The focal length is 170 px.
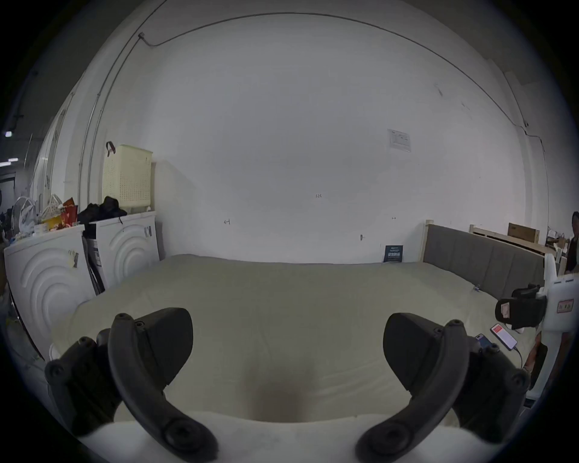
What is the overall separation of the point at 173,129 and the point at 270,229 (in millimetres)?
1201

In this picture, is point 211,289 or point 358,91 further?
point 358,91

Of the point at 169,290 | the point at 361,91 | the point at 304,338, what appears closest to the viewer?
the point at 304,338

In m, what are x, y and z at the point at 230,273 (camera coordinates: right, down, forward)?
(-0.337, 0.238, 0.921)

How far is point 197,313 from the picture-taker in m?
0.529

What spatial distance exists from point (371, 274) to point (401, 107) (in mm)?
1402

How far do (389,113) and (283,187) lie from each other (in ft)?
3.581

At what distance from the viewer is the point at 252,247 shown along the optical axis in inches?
47.35

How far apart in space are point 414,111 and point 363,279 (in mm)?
1514

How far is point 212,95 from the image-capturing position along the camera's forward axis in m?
0.992

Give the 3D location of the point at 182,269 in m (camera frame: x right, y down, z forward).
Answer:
(-0.653, 0.230, 0.893)

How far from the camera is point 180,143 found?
1070 millimetres

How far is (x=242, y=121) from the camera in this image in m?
1.045

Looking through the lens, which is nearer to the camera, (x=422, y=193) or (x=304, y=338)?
(x=304, y=338)

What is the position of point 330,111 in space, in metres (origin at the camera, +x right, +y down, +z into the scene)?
(0.293, -0.881, 1.030)

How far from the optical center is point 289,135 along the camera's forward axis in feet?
3.503

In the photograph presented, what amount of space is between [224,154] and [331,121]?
80.9cm

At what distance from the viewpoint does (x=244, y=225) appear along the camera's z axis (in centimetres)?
117.9

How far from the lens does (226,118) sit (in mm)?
1038

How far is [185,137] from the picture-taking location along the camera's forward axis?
1060 millimetres

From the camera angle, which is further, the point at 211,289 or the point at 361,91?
the point at 361,91

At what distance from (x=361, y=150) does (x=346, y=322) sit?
3.656 ft

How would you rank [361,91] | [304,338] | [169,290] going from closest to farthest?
[304,338] < [169,290] < [361,91]
